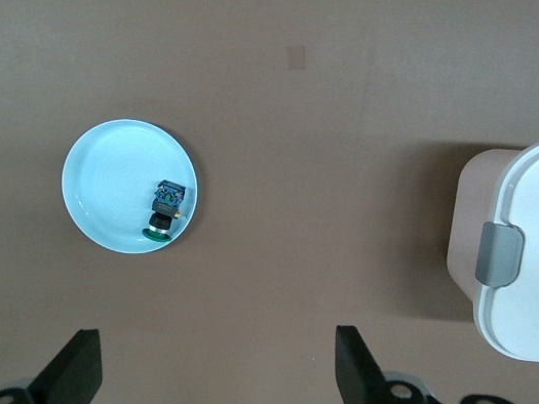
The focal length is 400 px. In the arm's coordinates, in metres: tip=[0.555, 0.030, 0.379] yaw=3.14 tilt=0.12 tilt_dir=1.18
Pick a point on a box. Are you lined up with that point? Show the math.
Box: at (531, 251)
Where the gripper would land: (250, 173)
Offset right in the picture: about 0.282 m
Offset up in the picture: about -0.058 m
Picture right, in the arm's axes = (cos(yaw), sin(yaw)) = (cos(3.14), sin(3.14)) = (-1.000, 0.002)
Picture up, in the arm's axes = (-sin(yaw), cos(yaw)) = (-0.002, -1.000)
Move = offset right * picture right + offset up * picture up = 0.282 * (-1.000, 0.002) + (-0.058) * (-0.002, -1.000) = (-0.282, 0.059) m
New position = tip + move = (0.555, 0.030) + (-0.282, 0.059) = (0.273, 0.089) m
Length of the move = sqrt((-0.282)^2 + 0.059^2) = 0.288 m
Lined up (within 0.02 m)? 0.288 >= 0.02, so no
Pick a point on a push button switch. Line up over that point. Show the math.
Push button switch: at (163, 209)
Where the gripper would land: (250, 173)
Offset right in the picture: about -0.114 m
Offset up in the picture: about -0.042 m
Picture right, in the arm's axes = (cos(yaw), sin(yaw)) = (cos(3.14), sin(3.14)) = (-1.000, 0.002)
Picture up, in the arm's axes = (-sin(yaw), cos(yaw)) = (-0.002, -1.000)
Move = offset right * picture right + offset up * picture up = -0.114 * (-1.000, 0.002) + (-0.042) * (-0.002, -1.000) = (0.114, 0.042) m
New position = tip + move = (0.555, 0.030) + (0.114, 0.042) = (0.669, 0.072) m
Length of the move = sqrt(0.114^2 + 0.042^2) = 0.121 m
Lined up before the move (within 0.02 m)? 0.121 >= 0.02, so no
